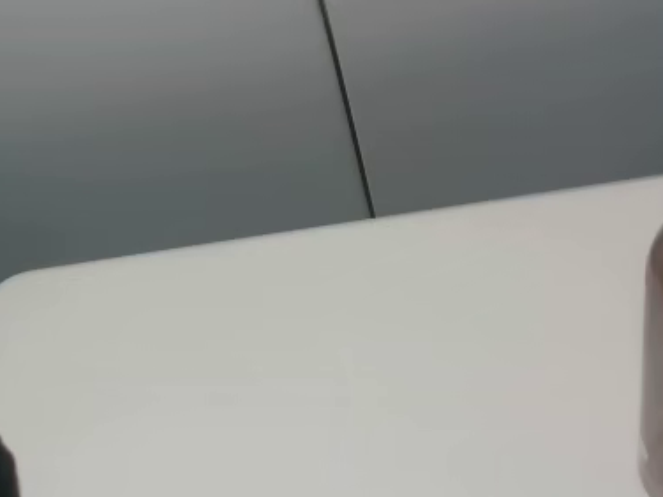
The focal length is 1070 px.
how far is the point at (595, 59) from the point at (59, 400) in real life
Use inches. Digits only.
16.2
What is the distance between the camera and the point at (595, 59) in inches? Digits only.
28.6
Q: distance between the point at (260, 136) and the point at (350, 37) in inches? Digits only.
4.3
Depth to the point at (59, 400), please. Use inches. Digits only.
23.8
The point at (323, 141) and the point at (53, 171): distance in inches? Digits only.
8.0
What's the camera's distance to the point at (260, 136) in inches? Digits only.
30.4
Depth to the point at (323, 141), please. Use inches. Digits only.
30.6
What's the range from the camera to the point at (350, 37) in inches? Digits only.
27.8
